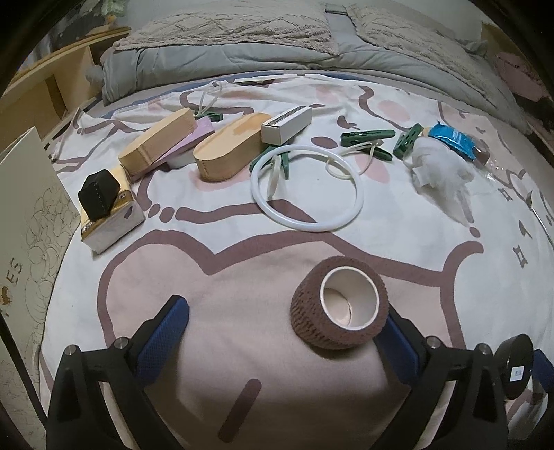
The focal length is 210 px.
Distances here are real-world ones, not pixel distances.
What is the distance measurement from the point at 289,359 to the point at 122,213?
142 mm

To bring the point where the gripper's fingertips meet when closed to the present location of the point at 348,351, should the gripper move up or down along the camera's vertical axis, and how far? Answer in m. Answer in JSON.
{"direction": "down", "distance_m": 0.018}

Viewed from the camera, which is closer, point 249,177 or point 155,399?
point 155,399

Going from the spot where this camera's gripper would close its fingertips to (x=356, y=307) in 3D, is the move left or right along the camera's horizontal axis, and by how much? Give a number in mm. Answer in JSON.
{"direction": "right", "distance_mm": 39}

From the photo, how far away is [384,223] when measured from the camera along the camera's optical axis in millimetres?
128

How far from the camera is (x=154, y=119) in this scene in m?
0.23

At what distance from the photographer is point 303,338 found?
88mm

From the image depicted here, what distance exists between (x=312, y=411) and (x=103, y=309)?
133 mm

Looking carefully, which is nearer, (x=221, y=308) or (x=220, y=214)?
(x=221, y=308)

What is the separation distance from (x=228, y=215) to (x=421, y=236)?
132 millimetres

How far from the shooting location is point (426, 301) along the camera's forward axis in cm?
9.5

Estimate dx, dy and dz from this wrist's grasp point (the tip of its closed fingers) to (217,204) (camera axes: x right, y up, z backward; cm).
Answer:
(-3.9, 5.8, -1.3)

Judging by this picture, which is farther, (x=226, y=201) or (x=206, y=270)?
(x=226, y=201)

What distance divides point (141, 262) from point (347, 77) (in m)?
0.41

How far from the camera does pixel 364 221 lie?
13.0 centimetres

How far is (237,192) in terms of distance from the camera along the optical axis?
0.15 m

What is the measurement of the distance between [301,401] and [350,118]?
0.26m

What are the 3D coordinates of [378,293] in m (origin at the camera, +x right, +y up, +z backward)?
(0.044, -0.024, -0.081)

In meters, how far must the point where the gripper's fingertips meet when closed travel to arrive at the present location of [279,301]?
0.03

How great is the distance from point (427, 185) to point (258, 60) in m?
0.54

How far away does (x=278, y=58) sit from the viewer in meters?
0.42

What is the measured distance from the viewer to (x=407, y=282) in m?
0.10

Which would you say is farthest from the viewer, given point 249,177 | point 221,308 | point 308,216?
point 249,177

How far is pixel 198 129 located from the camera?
7.21 inches

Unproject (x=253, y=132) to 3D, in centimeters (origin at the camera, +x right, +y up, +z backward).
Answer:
(-1.8, 8.9, -16.4)

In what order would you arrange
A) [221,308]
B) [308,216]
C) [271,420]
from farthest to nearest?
[308,216] > [221,308] > [271,420]

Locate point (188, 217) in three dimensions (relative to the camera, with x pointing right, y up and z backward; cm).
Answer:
(-6.0, 1.3, -13.7)
